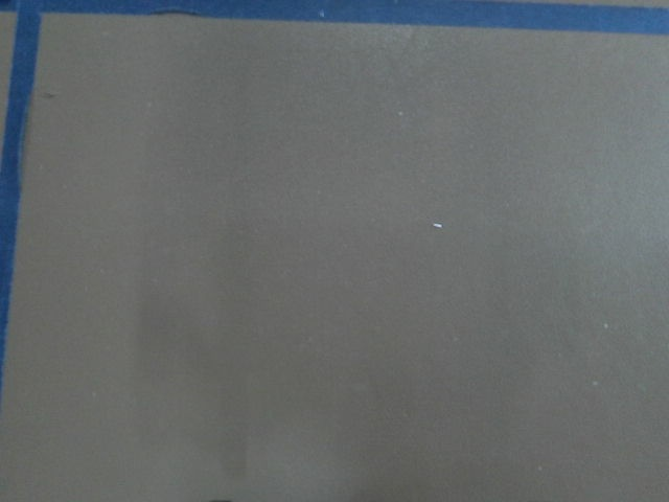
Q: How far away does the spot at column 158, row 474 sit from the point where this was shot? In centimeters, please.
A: 17.3cm
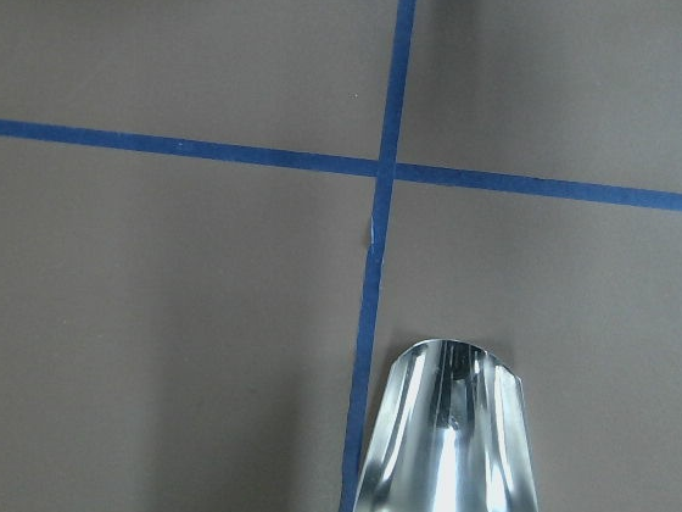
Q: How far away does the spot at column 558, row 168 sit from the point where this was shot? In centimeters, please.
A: 32.5cm
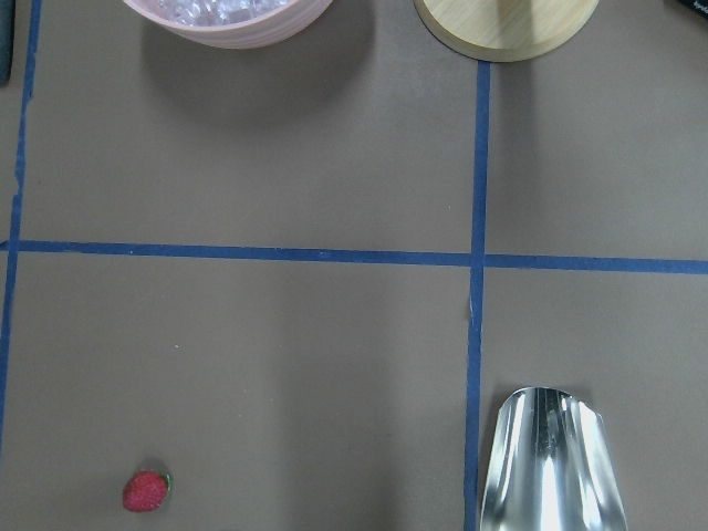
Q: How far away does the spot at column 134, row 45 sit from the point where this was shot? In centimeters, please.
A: 44.8cm
